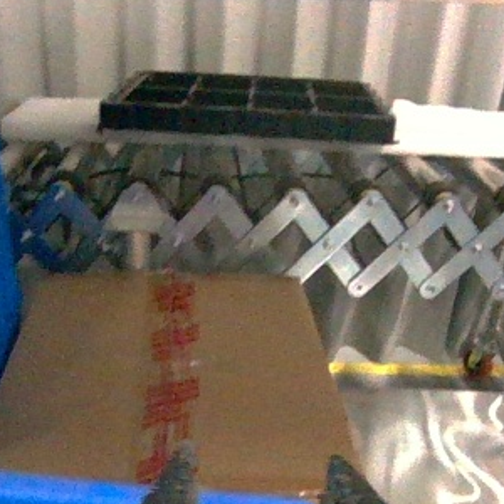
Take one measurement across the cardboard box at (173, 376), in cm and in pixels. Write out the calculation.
Real size: about 37.6 cm
Opposite edges: (8, 363), (336, 390)
Size in pixels = sqrt((336 - 8)^2 + (390 - 363)^2) = 329 px
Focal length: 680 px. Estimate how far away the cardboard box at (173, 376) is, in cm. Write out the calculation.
Depth = focal length * real size / size in pixels = 680 * 37.6 / 329 = 77.7 cm
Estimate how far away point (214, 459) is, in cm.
66.9
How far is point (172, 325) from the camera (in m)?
0.866
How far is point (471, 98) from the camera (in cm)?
148.3
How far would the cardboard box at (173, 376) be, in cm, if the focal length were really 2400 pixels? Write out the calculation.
Depth = focal length * real size / size in pixels = 2400 * 37.6 / 329 = 274.3 cm
